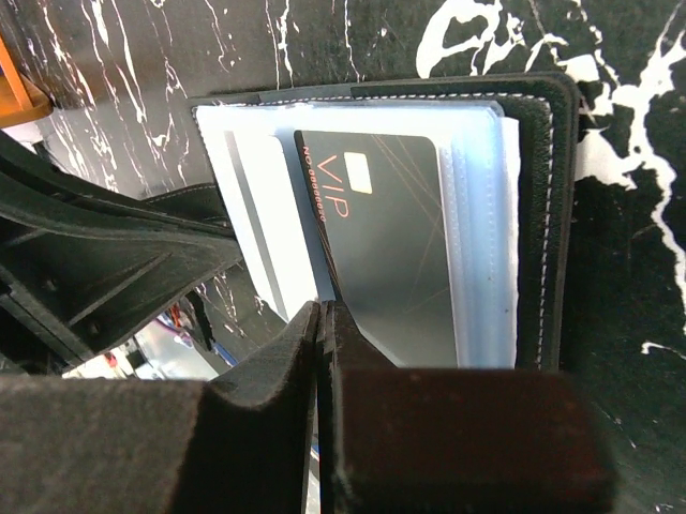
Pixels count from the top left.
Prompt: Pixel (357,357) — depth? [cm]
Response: 9.3 cm

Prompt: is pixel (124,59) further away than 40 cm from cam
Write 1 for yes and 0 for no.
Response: 0

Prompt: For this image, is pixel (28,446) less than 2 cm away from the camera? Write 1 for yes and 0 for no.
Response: 0

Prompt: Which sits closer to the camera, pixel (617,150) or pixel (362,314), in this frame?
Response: pixel (617,150)

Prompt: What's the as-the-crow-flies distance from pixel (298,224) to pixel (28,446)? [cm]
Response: 11.8 cm

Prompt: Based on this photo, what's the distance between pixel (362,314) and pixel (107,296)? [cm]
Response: 10.7 cm

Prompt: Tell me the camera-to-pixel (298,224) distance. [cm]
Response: 14.5 cm

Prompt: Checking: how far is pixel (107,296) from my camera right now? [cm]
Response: 17.3 cm

